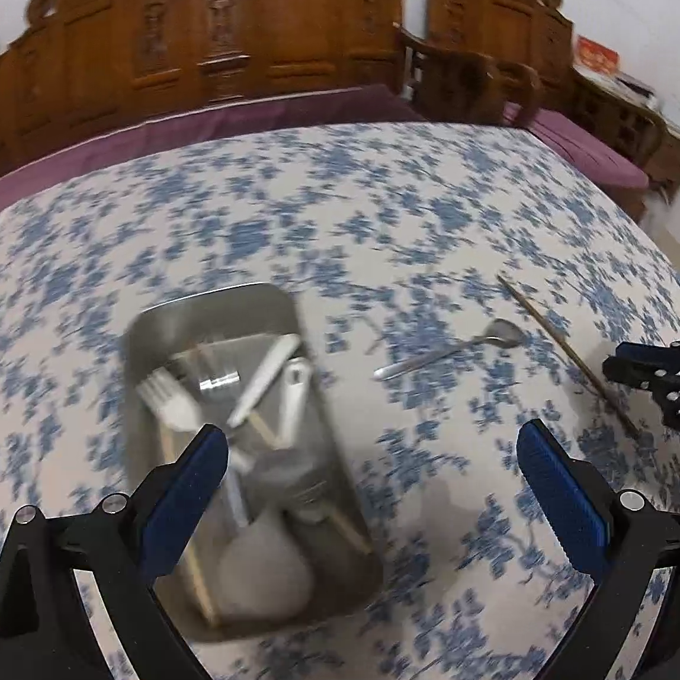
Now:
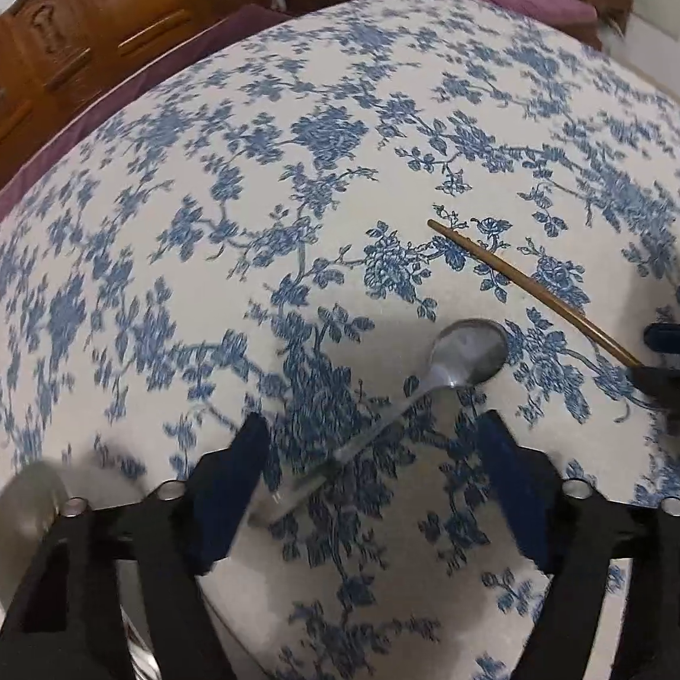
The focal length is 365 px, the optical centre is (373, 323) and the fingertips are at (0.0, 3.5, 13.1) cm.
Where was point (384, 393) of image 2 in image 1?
[463, 338]
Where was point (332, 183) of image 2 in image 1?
[449, 240]
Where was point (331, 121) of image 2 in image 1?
[452, 207]
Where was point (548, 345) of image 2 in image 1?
[544, 346]
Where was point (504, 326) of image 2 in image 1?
[524, 331]
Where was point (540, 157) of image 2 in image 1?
[562, 266]
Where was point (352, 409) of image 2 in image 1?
[445, 340]
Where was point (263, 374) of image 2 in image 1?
[400, 310]
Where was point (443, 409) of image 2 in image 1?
[489, 353]
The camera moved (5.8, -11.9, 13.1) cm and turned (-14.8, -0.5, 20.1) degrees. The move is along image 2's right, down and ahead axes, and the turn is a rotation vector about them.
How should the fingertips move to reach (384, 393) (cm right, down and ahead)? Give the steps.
Same point in image 1: (463, 338)
Lens distortion: small
With the camera's turn undone = (463, 338) rotated by (14.8, 0.5, -20.1) degrees = (452, 210)
Disparity in y = 210 - 393 = -183 px
Pixels from centre = 210 - 323 = -113 px
Depth = (focal length * move down - pixels from centre * move ahead) / disparity = (365 * (-11.9) - (-113) * 13.1) / (-183) = (-4343.5 - (-1480.3)) / (-183) = -2863.2 / (-183) = 15.6 cm
Right of the camera = (x - centre x) * depth / focal length = (384 - 373) * 15.6 / 365 = 0.5 cm
Down from the camera = (y - centre y) * depth / focal length = (393 - 323) * 15.6 / 365 = 3.0 cm
From the fingertips = (right, down, depth) - fingertips = (0.5, 3.0, 15.6) - (0.0, 3.5, 13.1) = (0.5, -0.5, 2.5) cm
Would the fingertips close on that exact spot? no
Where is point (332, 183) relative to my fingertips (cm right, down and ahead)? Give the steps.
Same point in image 1: (449, 240)
Lens distortion: too large to triangulate
Estimated depth ≈ 20.7 cm
Right of the camera ≈ -2.5 cm
Down from the camera ≈ -8.4 cm
From the fingertips = (right, down, depth) - fingertips = (-2.5, -8.4, 20.7) - (0.0, 3.5, 13.1) = (-2.5, -11.9, 7.6) cm
Would the fingertips close on that exact spot? no
